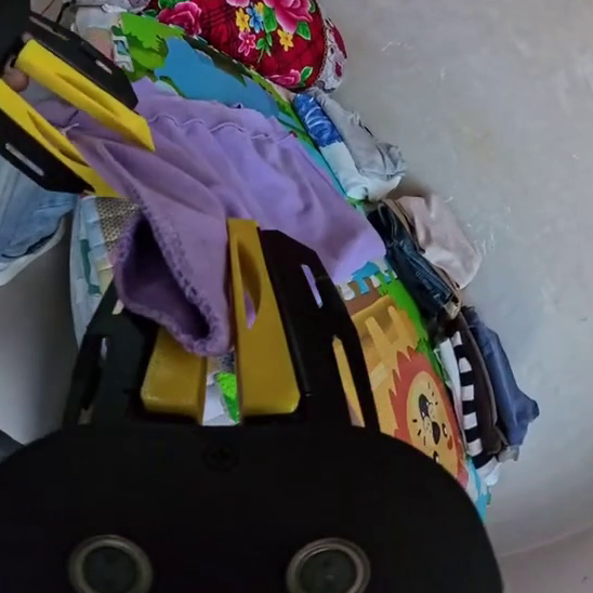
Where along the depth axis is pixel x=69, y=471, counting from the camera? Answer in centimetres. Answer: 4.1 cm.
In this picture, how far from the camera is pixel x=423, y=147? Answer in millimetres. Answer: 1109 mm.
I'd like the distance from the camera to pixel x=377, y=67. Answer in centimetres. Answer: 108.7 cm.
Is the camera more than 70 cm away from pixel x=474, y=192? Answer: Yes.
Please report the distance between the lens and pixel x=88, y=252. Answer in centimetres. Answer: 31.6 cm.
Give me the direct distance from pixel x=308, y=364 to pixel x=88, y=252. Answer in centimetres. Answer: 35.9 cm.
